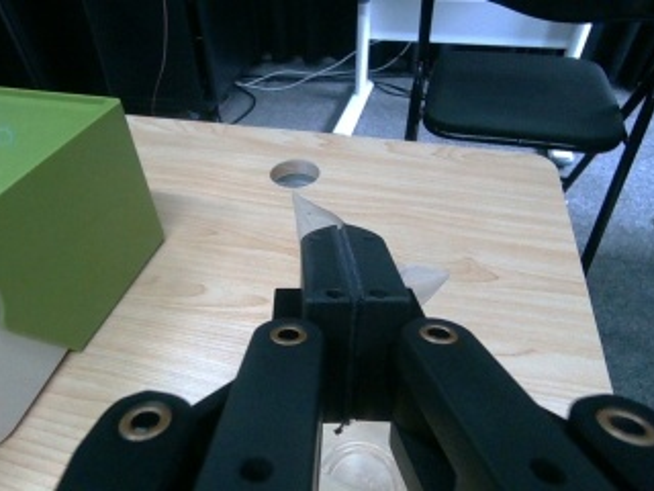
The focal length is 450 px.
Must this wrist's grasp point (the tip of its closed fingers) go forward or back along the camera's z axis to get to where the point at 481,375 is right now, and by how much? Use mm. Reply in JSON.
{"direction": "back", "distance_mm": 48}

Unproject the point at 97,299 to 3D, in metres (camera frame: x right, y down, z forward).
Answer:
(-0.160, 0.038, 0.298)

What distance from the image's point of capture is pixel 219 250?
14.40 inches

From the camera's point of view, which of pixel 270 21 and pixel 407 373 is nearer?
pixel 407 373

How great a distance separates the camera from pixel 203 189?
0.429 meters

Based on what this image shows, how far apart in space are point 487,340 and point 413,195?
0.161m

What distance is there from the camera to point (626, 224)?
1.304 m

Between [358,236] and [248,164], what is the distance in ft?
1.188

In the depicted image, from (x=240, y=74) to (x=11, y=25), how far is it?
2.925 ft

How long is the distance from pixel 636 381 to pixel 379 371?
1096mm

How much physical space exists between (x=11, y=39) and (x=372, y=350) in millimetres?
1601

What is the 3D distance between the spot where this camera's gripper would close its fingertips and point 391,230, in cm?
27.6

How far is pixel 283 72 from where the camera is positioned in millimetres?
2085

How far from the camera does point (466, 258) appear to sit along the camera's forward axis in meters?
0.358

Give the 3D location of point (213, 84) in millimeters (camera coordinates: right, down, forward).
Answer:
(-426, -602, 1634)

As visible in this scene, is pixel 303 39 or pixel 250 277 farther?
pixel 303 39

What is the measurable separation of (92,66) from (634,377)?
168.1cm

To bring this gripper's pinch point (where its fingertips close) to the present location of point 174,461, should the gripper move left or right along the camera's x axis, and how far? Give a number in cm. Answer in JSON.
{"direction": "left", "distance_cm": 1.8}

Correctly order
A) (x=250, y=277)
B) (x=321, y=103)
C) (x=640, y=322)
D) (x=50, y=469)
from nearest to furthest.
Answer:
(x=50, y=469) < (x=250, y=277) < (x=640, y=322) < (x=321, y=103)

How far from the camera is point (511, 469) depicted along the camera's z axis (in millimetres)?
49

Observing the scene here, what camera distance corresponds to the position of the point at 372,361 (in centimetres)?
8.3

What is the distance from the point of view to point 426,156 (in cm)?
46.4

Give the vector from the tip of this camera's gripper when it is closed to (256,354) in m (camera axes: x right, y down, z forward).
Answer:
(-0.011, 0.010, -0.045)

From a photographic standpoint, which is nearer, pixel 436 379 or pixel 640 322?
pixel 436 379

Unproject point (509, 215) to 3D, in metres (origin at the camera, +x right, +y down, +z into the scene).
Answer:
(0.157, -0.026, 0.395)

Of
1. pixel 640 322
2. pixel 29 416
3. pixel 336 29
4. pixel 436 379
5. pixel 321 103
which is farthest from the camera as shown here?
pixel 336 29

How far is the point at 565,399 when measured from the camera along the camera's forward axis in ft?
0.892
